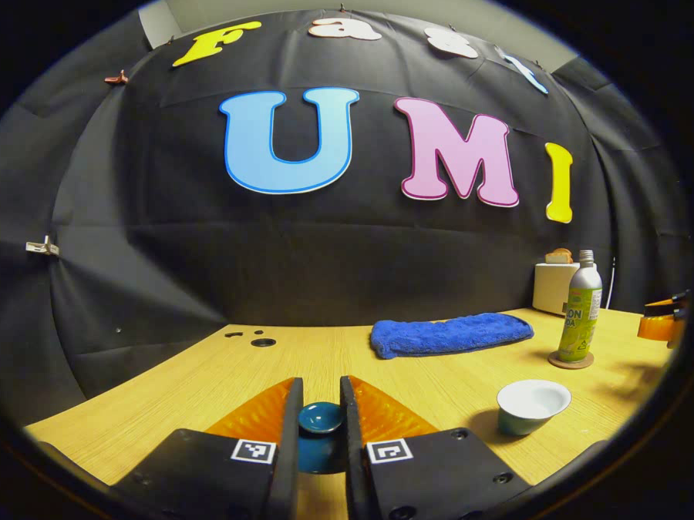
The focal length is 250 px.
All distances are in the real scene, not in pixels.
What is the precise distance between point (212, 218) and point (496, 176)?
0.733 m

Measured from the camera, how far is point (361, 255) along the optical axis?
0.565 meters

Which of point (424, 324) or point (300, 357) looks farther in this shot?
point (424, 324)

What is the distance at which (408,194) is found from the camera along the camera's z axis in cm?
54.2

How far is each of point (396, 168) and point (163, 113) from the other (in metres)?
0.650

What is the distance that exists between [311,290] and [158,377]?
0.396 m

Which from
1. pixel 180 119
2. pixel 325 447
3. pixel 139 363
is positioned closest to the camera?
pixel 325 447

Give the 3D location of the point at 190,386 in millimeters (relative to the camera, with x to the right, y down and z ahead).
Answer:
(-210, 198, 246)

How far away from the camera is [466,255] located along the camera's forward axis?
592 millimetres

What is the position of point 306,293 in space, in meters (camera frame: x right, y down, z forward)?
(-0.095, 0.091, 0.574)

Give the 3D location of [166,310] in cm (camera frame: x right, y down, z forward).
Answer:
(-45.6, 14.4, 49.7)

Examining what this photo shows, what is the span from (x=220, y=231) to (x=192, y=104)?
16.56 inches

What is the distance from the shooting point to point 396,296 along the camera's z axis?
597mm

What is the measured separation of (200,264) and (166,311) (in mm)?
176

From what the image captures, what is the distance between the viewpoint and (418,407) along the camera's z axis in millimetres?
240

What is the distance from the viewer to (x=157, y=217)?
473mm

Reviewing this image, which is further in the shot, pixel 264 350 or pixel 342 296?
pixel 342 296

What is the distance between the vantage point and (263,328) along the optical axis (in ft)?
1.879

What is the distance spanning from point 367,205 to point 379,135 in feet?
0.656

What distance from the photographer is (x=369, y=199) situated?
1.765 feet

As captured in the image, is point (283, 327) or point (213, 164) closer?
point (213, 164)

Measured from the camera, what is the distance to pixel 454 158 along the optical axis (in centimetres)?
53.1

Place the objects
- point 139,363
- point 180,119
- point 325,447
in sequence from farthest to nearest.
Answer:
point 180,119 > point 139,363 > point 325,447
